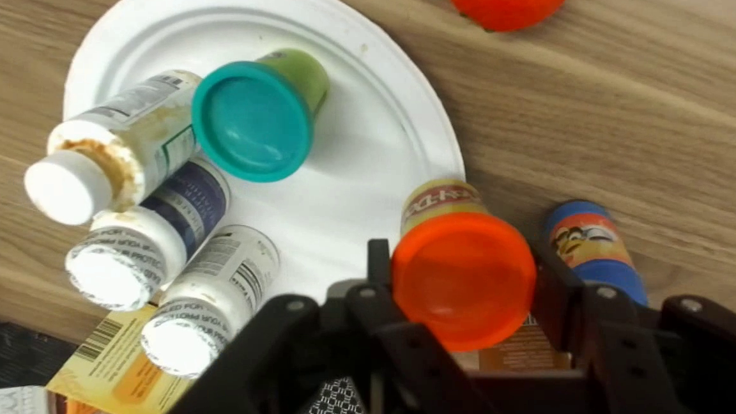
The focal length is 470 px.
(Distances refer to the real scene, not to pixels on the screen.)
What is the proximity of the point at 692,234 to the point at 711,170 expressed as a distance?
36 millimetres

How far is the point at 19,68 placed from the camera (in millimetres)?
262

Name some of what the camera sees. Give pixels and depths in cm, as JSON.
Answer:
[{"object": "orange lid", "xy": [467, 283], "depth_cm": 15.6}]

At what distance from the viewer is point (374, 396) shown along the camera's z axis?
107mm

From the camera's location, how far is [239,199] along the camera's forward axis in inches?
11.04

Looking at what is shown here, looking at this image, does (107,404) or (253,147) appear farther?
(107,404)

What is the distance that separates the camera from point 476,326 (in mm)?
160

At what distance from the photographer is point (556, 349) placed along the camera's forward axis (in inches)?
5.49

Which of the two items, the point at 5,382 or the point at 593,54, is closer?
the point at 593,54

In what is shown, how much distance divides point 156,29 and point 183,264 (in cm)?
11.3

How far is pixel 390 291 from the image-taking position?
132mm

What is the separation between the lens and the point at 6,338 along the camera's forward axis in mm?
568

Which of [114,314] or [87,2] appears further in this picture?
[114,314]

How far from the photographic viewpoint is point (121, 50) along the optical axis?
22.7 centimetres

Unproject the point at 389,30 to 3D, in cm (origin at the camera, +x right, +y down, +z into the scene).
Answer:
(1.0, -8.1, 21.5)

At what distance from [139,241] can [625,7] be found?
23.1cm

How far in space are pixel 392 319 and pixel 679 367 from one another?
0.07 meters

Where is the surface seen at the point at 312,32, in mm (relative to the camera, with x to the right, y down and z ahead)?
(-25, -77, 206)
